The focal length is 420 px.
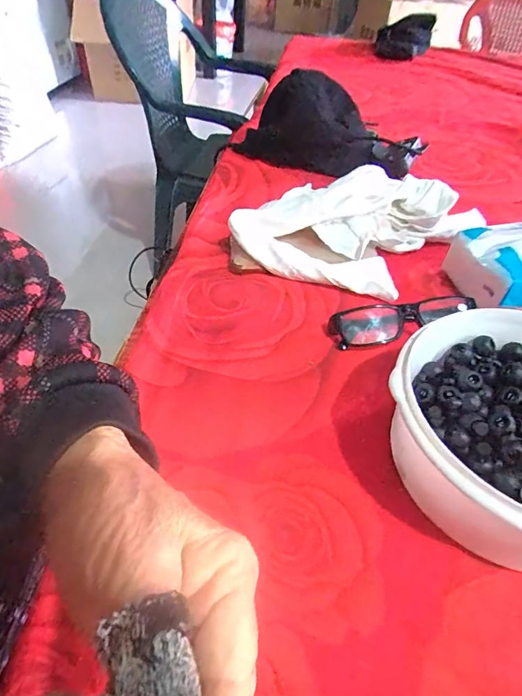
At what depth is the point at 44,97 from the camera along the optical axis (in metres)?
1.818

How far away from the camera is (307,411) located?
0.336 meters

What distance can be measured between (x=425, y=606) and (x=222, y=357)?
0.222 meters

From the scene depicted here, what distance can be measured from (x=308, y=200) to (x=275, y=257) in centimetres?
8.1

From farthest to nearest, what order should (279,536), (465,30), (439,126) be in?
(465,30), (439,126), (279,536)

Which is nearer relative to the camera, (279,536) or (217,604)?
(217,604)

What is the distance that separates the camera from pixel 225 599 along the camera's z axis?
15.0 cm

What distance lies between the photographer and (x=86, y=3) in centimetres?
196.0

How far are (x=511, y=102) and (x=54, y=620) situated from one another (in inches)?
51.31

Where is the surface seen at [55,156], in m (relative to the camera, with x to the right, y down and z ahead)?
(-0.919, -0.858, 1.840)

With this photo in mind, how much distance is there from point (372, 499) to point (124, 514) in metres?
0.184

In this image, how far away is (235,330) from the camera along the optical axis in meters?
0.388

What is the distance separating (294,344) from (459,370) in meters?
0.135

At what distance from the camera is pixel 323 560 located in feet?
0.843

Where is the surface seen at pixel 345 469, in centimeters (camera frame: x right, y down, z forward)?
(6.0, 8.6, 30.1)

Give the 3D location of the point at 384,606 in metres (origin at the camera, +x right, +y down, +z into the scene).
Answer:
(0.069, 0.145, 0.240)

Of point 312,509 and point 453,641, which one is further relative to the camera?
point 312,509

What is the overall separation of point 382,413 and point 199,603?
8.69 inches

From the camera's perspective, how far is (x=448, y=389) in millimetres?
297

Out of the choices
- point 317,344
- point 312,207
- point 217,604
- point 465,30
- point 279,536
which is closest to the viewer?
point 217,604

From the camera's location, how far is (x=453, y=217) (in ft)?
1.701

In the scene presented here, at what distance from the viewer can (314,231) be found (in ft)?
1.555

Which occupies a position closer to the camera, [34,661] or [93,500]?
[93,500]
